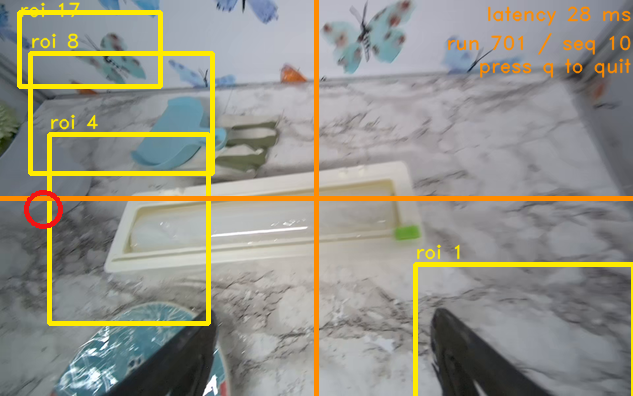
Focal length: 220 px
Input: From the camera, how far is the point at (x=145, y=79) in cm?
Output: 51.4 centimeters
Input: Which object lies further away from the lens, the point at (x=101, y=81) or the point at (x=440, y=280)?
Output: the point at (x=101, y=81)
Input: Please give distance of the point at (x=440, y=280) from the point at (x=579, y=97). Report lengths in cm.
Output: 36.4 centimeters
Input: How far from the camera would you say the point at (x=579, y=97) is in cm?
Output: 34.5 centimeters
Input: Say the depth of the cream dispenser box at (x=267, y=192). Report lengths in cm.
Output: 25.4 centimeters
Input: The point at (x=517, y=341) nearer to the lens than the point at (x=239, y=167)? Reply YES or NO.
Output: YES
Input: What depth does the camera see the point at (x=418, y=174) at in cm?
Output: 32.5 centimeters
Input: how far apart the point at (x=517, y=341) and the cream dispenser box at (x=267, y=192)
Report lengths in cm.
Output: 30.1 centimeters
